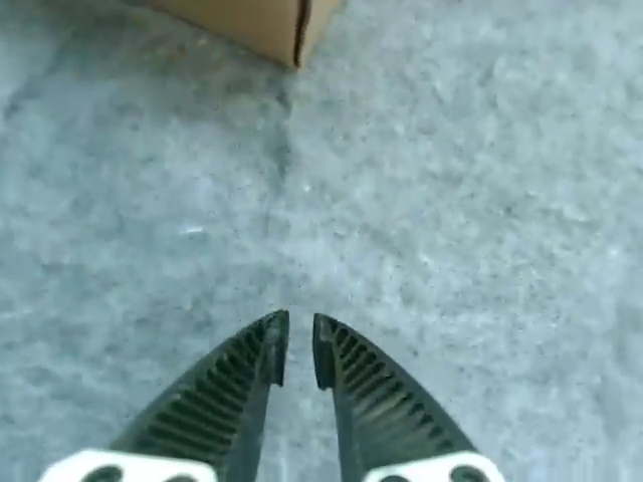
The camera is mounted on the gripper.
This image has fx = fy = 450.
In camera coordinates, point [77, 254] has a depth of 5.3 inches.
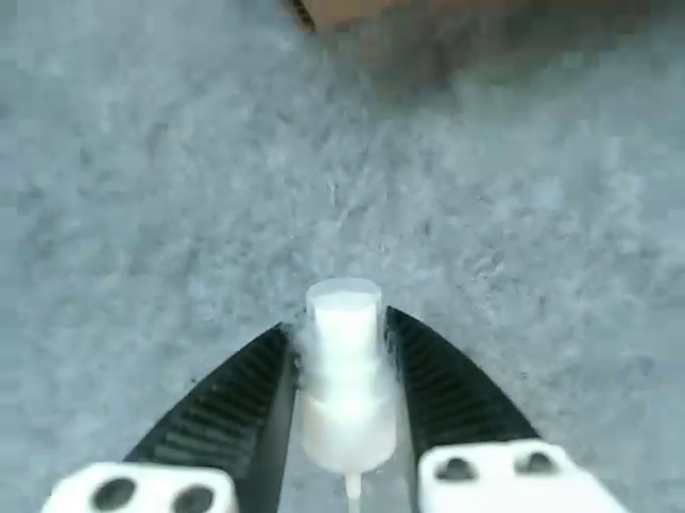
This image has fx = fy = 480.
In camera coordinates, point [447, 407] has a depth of 3.6 inches.
